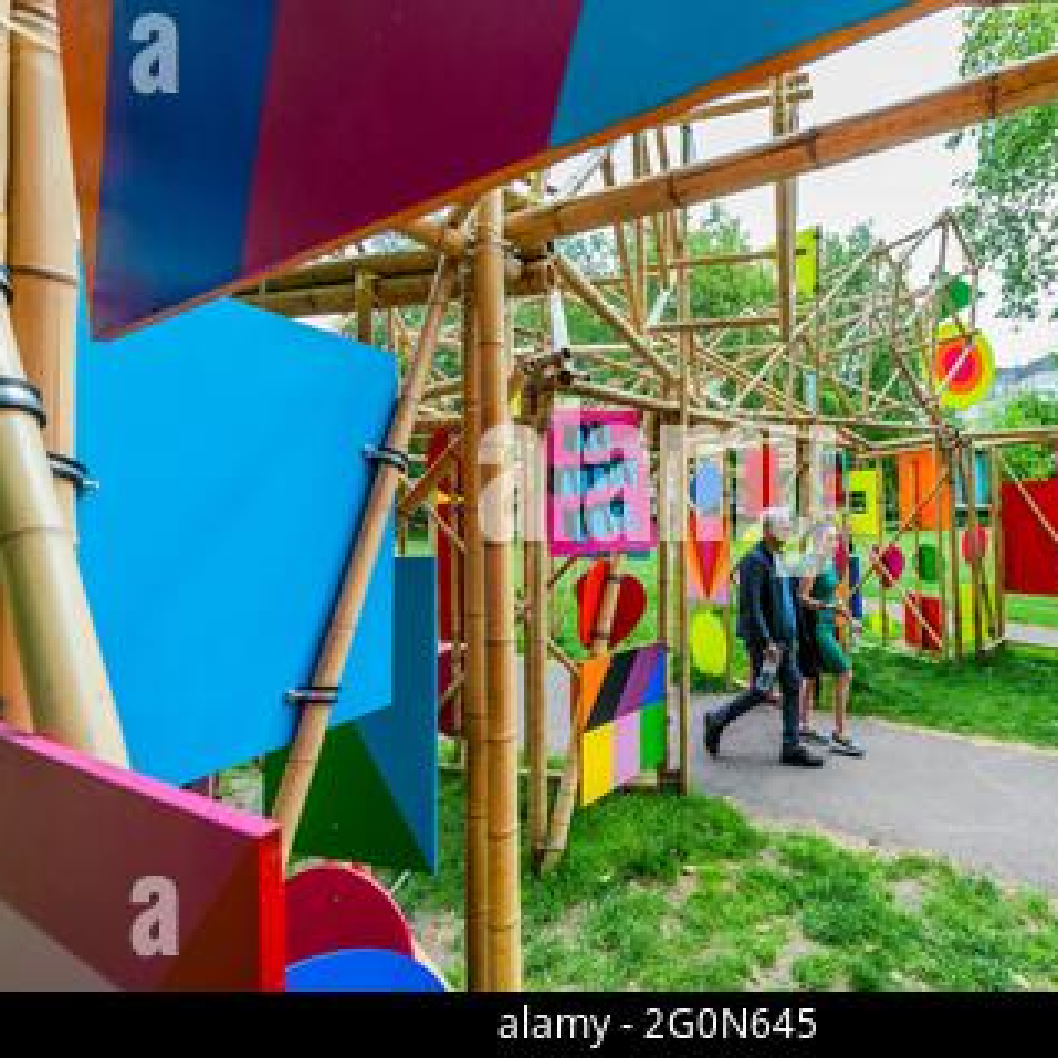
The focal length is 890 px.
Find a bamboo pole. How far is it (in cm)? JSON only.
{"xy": [495, 605], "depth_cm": 307.2}
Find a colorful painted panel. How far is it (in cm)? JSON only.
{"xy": [227, 529], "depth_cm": 238.7}
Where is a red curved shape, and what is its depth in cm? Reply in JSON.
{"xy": [343, 913], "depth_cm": 267.3}
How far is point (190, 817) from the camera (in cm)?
99.5
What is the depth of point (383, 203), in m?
1.653
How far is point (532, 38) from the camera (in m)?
1.505
